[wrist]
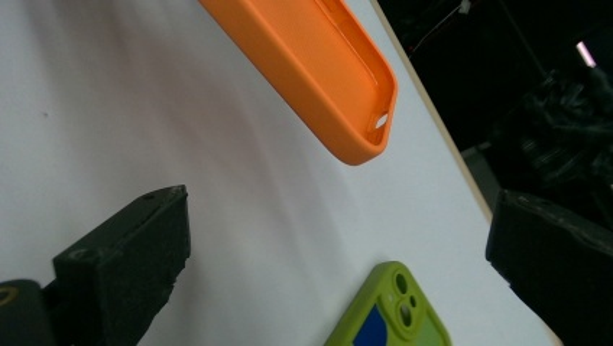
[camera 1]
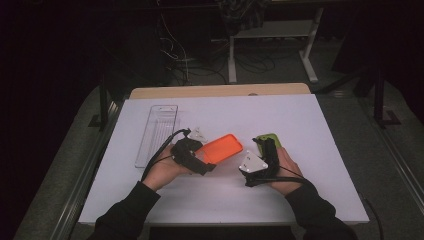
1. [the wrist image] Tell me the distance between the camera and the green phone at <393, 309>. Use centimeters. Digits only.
18.1
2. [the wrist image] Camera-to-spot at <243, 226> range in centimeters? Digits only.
15.5
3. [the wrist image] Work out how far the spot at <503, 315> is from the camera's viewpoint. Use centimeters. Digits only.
29.0
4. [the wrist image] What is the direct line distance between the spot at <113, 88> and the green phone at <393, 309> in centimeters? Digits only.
18.6
